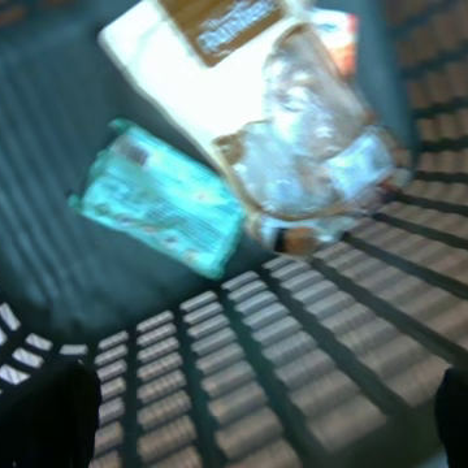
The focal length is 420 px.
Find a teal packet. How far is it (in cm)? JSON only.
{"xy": [157, 196], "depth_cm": 31.2}
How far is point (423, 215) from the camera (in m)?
0.314
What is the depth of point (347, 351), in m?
0.206
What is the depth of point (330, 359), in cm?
20.6
